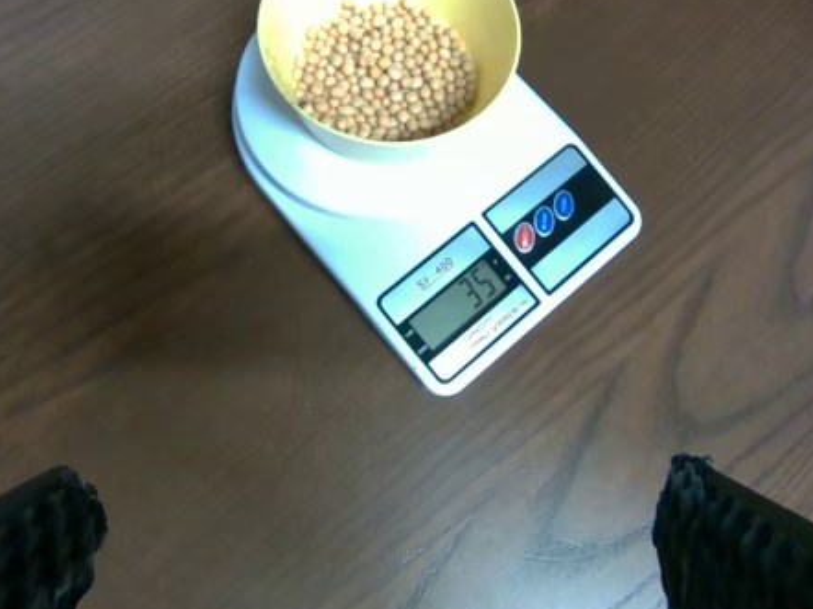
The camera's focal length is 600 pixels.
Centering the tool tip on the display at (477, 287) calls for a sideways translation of 4.9 centimeters to the right.
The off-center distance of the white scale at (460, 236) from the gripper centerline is 4.1 centimeters to the right.
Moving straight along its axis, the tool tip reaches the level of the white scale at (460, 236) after 22.0 centimeters.
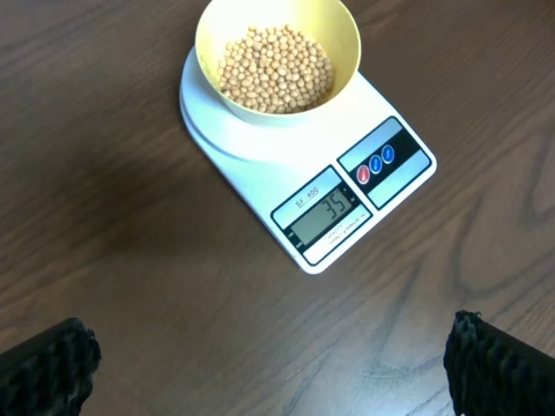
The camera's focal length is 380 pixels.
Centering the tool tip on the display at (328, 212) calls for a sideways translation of 4.5 centimeters to the right.
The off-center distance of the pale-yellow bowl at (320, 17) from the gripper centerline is 3.7 centimeters to the right.
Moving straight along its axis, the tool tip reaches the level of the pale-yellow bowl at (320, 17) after 26.3 centimeters.
